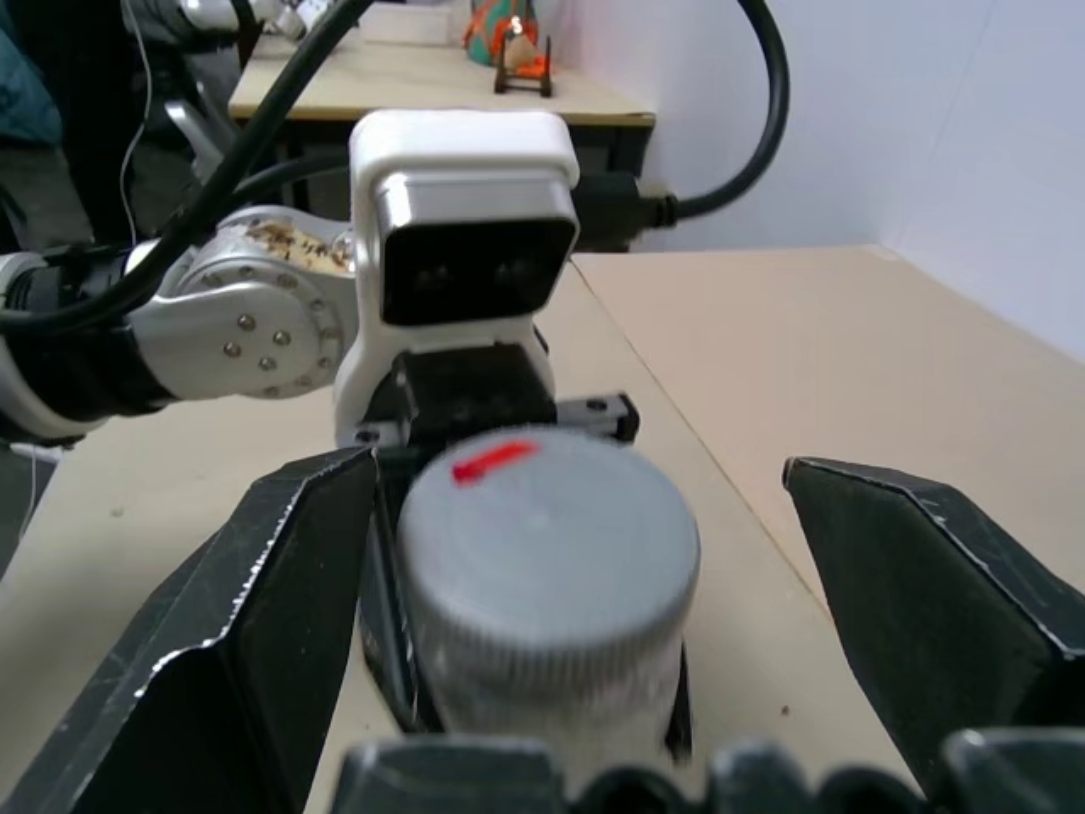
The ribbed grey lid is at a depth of 10.0 centimeters.
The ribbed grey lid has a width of 4.6 centimeters.
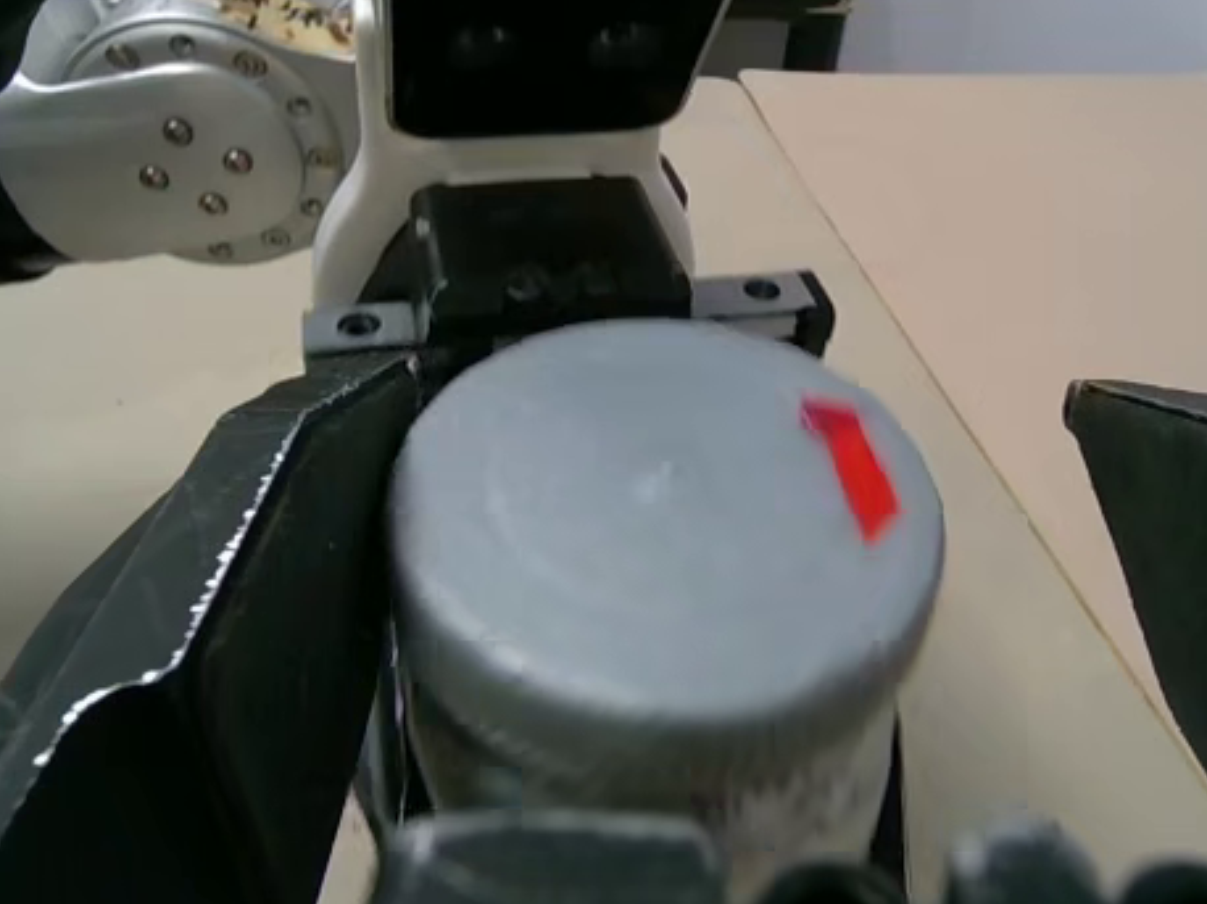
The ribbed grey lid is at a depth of 7.8 centimeters.
